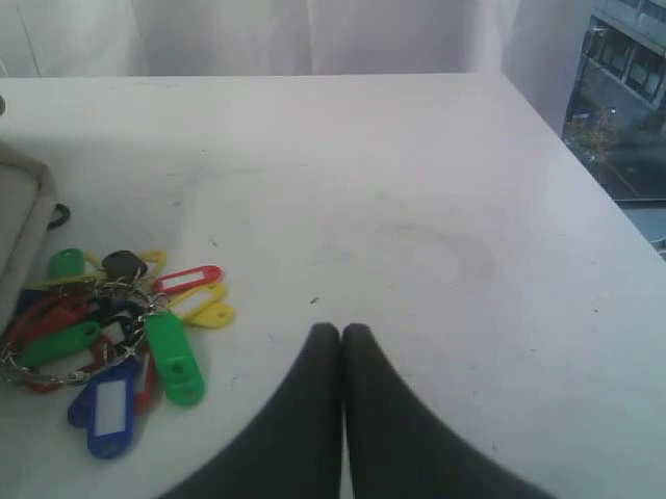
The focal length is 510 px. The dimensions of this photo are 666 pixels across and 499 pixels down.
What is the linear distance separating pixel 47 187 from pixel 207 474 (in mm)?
433

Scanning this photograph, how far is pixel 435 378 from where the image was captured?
0.997 ft

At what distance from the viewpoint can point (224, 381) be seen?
30.3 centimetres

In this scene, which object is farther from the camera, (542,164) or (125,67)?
(125,67)

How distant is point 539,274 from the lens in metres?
0.379

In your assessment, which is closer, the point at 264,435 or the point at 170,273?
the point at 264,435

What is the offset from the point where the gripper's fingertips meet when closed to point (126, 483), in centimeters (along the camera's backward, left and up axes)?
(-13.3, 10.2, -9.2)

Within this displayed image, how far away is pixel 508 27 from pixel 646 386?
57.0 cm

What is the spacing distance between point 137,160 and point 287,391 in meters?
0.474

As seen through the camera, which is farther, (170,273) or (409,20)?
(409,20)

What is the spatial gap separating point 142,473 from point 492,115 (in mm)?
516

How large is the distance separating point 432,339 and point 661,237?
1590 mm

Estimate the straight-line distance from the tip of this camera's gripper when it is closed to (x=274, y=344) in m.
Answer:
0.211

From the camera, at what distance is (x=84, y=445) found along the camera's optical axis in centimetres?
27.0

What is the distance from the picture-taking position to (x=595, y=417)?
28.4 cm

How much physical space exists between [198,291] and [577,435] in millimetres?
248

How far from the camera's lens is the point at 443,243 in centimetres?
40.8

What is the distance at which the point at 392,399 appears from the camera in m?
0.084

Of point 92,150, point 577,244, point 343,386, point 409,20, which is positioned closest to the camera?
point 343,386

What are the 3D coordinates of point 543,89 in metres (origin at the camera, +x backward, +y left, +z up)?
(-0.783, -0.321, 0.209)

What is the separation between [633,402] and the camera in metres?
0.291

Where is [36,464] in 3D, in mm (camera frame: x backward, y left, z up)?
(-261, 149, -120)

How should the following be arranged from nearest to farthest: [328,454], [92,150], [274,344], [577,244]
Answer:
[328,454] → [274,344] → [577,244] → [92,150]

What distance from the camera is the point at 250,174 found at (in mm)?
493

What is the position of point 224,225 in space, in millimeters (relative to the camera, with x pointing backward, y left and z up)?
(-428, 90, 2)

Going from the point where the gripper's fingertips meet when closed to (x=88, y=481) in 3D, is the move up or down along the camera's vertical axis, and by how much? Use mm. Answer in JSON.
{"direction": "down", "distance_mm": 91}

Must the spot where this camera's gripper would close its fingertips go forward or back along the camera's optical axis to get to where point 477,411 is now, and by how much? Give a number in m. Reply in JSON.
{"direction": "forward", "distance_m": 0.166}
